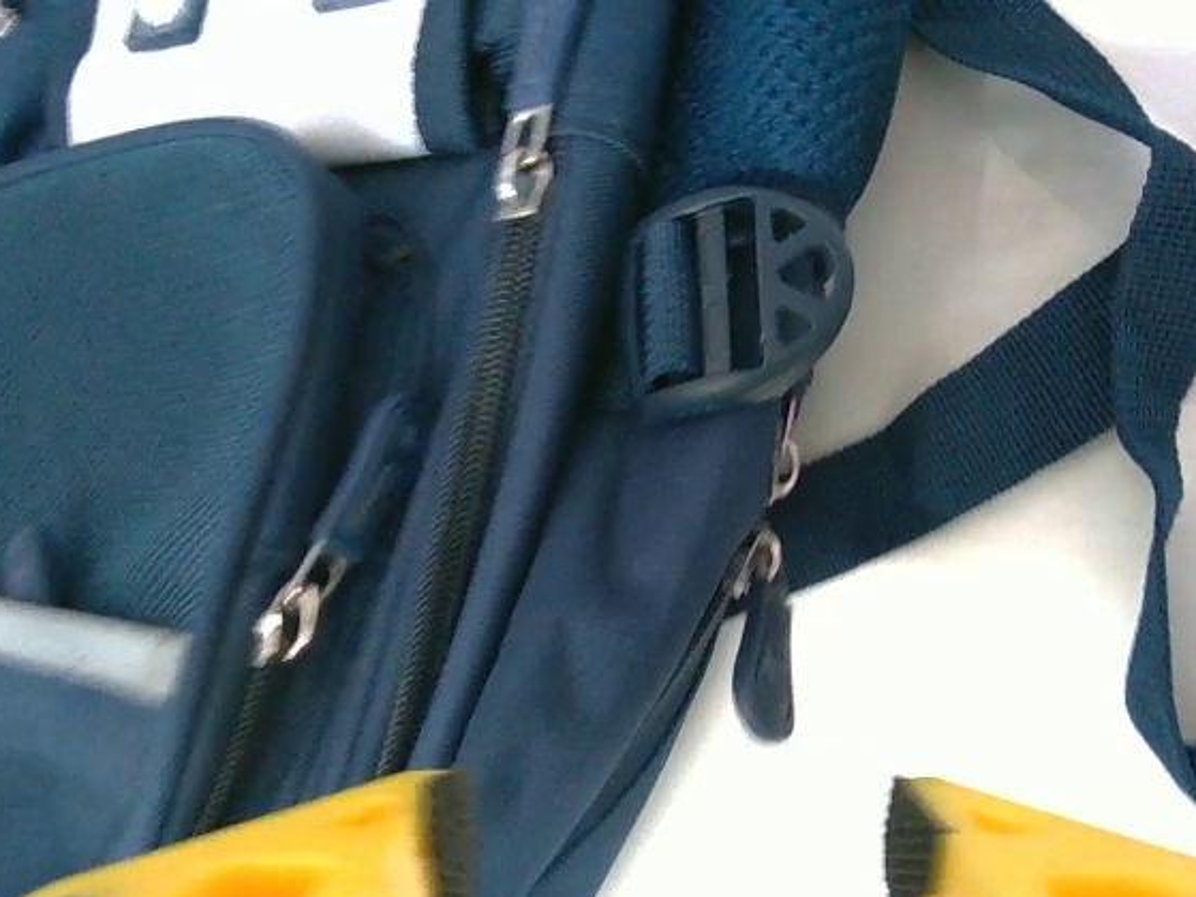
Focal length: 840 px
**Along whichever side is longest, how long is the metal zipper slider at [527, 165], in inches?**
Somewhere around 0.7 in.

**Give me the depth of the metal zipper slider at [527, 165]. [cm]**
The depth is 13.4 cm.

